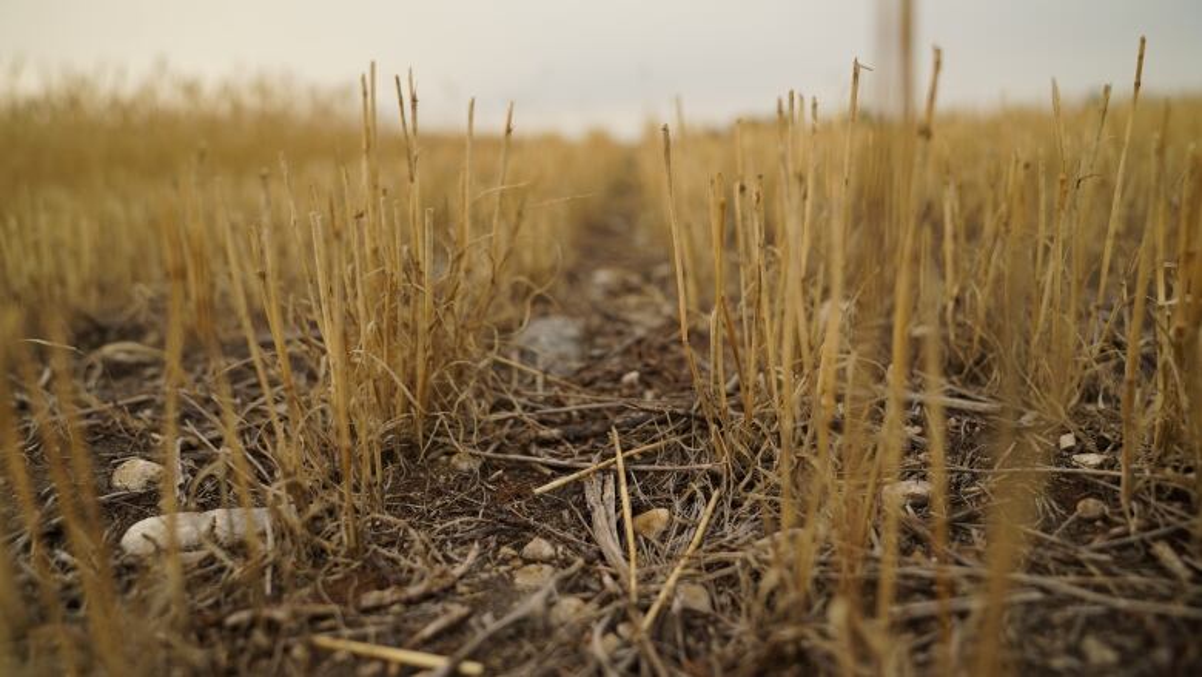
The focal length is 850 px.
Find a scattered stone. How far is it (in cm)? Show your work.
Location: (194, 529)
Endpoints: (122, 540), (268, 518)
Apparent size = sqrt((268 - 122)^2 + (540 - 518)^2) = 148 px
Real size ≈ 8.5 cm
Depth = focal length * real size / apparent size = 850 * 8.5 / 148 = 48.8 cm
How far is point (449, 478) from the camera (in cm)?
57.7
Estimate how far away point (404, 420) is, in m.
0.588
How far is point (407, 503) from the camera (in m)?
0.545
